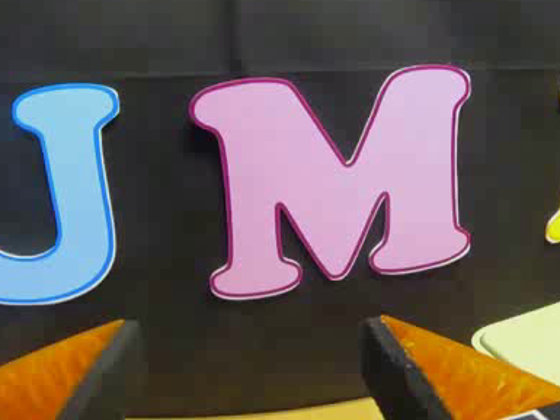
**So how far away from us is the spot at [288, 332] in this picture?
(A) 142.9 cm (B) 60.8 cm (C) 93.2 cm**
B

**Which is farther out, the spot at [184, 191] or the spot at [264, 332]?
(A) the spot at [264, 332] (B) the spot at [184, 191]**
A

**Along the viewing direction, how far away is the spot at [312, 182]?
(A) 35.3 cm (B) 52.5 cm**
B

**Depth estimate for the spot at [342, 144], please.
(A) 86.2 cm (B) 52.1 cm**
B

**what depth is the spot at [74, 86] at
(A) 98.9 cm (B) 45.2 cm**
B

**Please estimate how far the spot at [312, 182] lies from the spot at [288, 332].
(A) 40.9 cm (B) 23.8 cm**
B

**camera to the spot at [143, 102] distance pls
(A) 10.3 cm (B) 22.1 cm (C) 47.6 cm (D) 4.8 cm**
C

